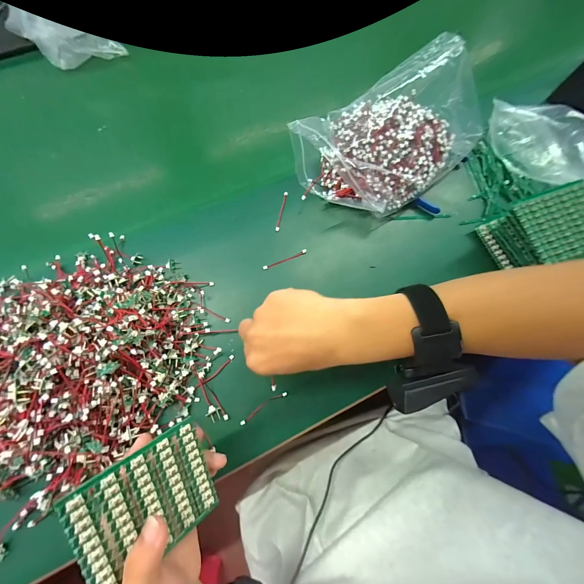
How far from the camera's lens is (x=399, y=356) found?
21.2 cm

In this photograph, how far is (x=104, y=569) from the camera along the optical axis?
174 mm

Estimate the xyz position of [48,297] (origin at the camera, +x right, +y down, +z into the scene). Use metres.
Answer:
(-0.241, 0.005, 0.274)

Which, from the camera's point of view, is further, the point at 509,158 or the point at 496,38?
the point at 496,38

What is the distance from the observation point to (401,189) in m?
0.35

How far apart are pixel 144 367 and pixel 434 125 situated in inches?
16.75

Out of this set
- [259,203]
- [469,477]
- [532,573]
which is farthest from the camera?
[259,203]

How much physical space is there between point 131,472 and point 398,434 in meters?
0.36

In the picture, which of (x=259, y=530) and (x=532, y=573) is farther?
(x=259, y=530)

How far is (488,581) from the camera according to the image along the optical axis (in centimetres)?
21.5

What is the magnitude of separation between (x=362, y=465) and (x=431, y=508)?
0.427 feet

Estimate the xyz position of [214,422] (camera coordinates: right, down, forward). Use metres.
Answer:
(-0.082, 0.138, 0.293)

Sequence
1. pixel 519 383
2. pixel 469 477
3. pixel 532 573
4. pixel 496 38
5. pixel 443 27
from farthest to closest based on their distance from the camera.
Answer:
pixel 443 27
pixel 496 38
pixel 519 383
pixel 469 477
pixel 532 573

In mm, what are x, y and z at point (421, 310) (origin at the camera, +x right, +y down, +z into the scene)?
(98, 14, 209)

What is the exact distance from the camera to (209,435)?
28.9 cm

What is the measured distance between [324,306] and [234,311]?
14.3 cm

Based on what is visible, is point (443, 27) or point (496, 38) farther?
point (443, 27)

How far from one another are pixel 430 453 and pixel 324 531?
17.1 centimetres

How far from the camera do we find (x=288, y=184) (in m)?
0.37

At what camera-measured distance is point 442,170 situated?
0.36m

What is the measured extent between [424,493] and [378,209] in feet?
1.07

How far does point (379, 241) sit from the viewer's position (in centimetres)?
36.7

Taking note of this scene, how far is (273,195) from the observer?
1.221 feet
